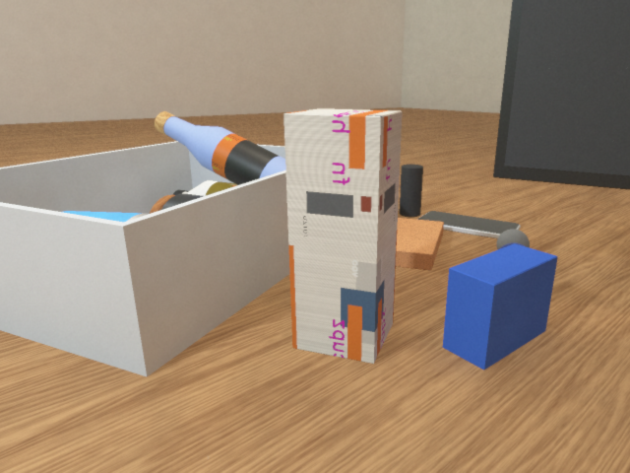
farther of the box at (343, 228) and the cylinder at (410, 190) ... cylinder
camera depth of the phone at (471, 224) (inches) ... 26.9
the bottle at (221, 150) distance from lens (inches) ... 23.6
